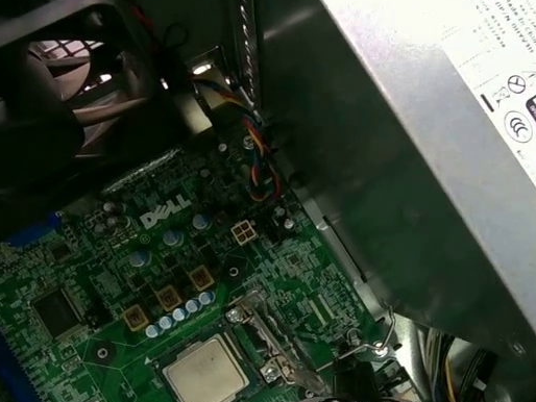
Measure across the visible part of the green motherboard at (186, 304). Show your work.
Real span ≈ 15.9 cm
Opposite edges: (36, 389), (318, 231)
Span in pixels = √((318 − 36)² + (389 − 231)²) = 323 px
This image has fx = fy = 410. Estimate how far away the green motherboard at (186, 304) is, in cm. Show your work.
Depth = focal length × real span / span in pixels = 410 × 15.9 / 323 = 20.2 cm
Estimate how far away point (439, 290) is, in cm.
12.9
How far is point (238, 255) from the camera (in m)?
0.219
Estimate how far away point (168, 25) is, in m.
0.156
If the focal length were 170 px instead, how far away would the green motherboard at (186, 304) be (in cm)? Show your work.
Depth = focal length × real span / span in pixels = 170 × 15.9 / 323 = 8.4 cm
